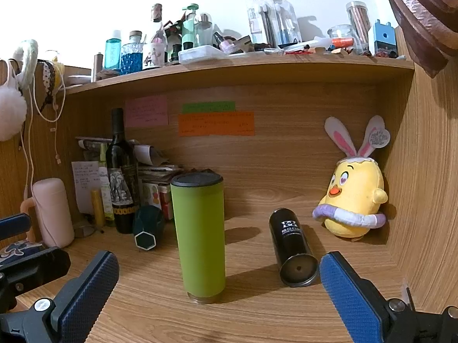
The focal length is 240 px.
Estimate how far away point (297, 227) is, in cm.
41.2
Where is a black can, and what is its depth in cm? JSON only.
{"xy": [297, 262], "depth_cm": 33.3}
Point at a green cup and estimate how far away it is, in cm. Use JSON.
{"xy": [195, 192], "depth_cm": 26.7}
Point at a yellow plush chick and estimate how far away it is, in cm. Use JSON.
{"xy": [355, 187], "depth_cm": 41.8}
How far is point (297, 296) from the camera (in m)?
0.319
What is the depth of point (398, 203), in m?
0.373
